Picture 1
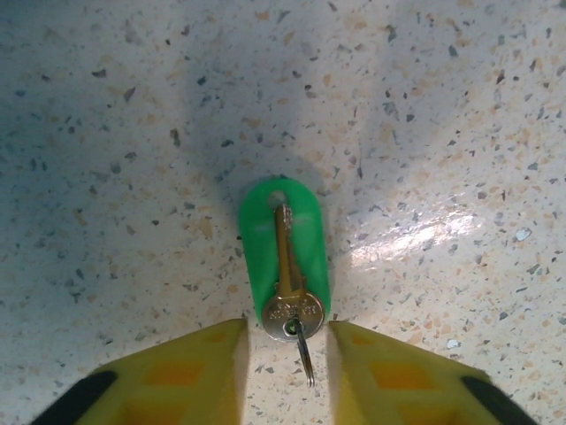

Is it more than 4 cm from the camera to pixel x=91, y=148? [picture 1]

yes

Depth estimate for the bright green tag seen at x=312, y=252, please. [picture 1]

about 9.5 cm

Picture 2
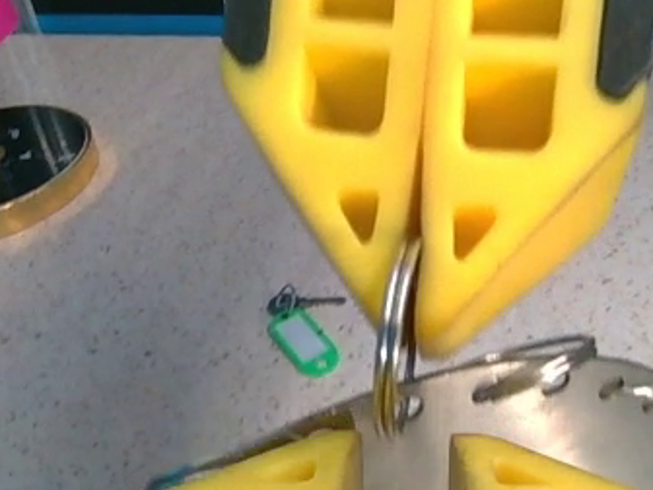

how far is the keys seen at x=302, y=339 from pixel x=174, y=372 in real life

about 6.6 cm

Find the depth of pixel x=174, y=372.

about 39.1 cm

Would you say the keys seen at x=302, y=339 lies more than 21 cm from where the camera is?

yes

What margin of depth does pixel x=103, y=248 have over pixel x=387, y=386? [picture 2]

about 39.1 cm

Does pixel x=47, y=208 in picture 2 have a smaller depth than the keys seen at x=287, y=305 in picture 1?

no

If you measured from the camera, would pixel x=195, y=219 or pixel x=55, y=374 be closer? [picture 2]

pixel x=55, y=374

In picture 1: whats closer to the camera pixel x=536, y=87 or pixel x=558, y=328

pixel x=536, y=87

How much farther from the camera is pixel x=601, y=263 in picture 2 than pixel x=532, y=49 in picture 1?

32.1 cm

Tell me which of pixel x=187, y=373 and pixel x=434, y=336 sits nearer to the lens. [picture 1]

pixel x=187, y=373

